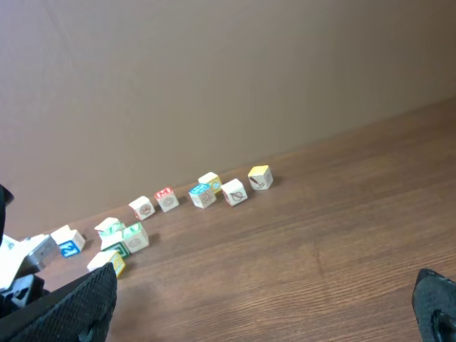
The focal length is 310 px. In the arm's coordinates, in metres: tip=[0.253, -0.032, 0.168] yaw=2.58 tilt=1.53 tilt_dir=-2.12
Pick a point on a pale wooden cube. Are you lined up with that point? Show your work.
Pale wooden cube: at (235, 194)
Spot straight below the gripper: below the image
Gap right in the image ≈ -0.101 m
Gap up in the image ≈ 0.364 m
Image right, in the arm's axes = (cos(yaw), sin(yaw)) = (cos(2.58), sin(2.58)) = (-0.846, 0.533)
Image up, in the arm's axes = (-sin(yaw), cos(yaw)) = (-0.533, -0.846)
Move = gap right × image right + gap up × image up = -0.101 × (-0.846, 0.533) + 0.364 × (-0.533, -0.846) = (-0.109, -0.362) m
Goal = tip + move = (0.253, -0.032) + (-0.109, -0.362) = (0.144, -0.394) m
Distance to move = √((-0.109)² + (-0.362)²) = 0.378 m
Lined up (within 0.02 m)? 0.378 ≥ 0.02, so no
